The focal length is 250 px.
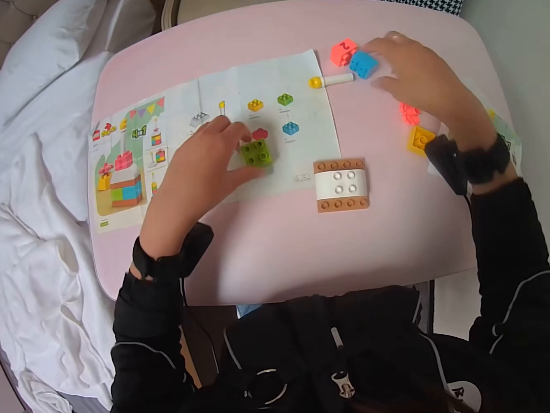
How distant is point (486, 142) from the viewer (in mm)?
162

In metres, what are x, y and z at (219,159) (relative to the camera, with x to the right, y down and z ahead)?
(-0.054, -0.045, 0.237)

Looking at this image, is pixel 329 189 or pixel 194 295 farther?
pixel 194 295

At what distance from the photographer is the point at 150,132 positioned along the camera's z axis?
0.347 meters

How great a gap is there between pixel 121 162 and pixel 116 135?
0.052 meters

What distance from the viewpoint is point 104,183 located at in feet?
1.184

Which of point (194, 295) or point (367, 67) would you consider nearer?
point (367, 67)

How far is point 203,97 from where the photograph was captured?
33.6 centimetres

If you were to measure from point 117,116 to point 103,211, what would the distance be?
0.164 m

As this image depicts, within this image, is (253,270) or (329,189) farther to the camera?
(253,270)

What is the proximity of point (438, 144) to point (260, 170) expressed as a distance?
0.210 m

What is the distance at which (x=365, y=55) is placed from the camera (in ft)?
0.923

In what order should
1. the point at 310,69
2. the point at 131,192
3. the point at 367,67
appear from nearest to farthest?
the point at 367,67, the point at 310,69, the point at 131,192

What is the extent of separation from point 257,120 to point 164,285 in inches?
9.17

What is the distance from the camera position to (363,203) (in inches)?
11.69

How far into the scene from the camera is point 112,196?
35.6 centimetres

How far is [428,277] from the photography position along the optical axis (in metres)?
0.297

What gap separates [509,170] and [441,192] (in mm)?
146

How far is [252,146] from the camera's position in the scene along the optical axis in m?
0.302

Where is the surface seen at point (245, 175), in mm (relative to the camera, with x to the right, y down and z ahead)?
(-34, -35, 285)

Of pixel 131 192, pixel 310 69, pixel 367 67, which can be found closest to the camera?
pixel 367 67

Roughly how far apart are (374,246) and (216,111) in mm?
283

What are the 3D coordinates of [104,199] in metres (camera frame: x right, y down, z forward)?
(-0.293, -0.016, 0.362)
